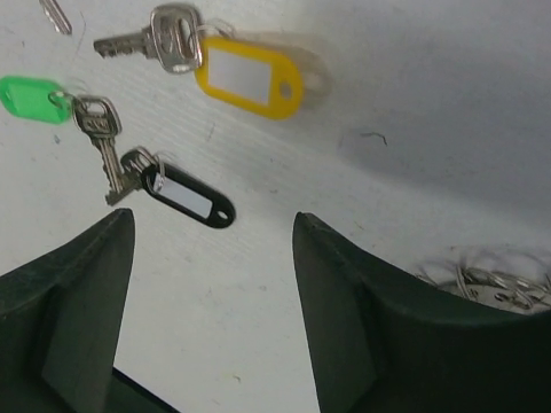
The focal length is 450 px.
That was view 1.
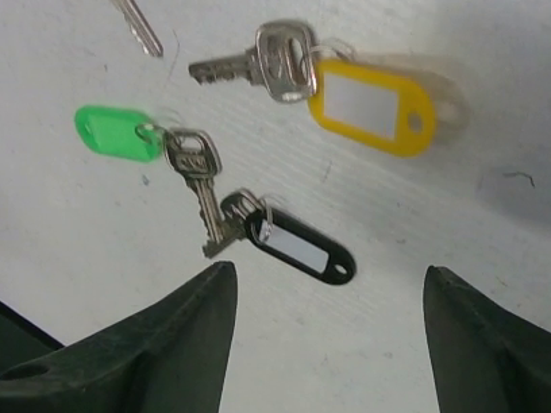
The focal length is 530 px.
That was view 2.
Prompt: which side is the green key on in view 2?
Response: Left.

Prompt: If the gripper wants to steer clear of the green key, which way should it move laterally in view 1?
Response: Right.

